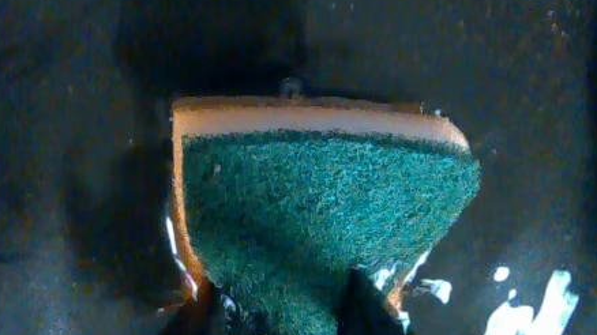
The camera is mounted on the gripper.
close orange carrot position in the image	Close orange carrot not visible.
3D distance between point (47, 264) and point (549, 165)	121 millimeters.
the sponge at (316, 199) depth estimate	79 millimeters.
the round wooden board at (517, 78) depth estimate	No round wooden board in this image.
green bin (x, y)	Green bin not visible.
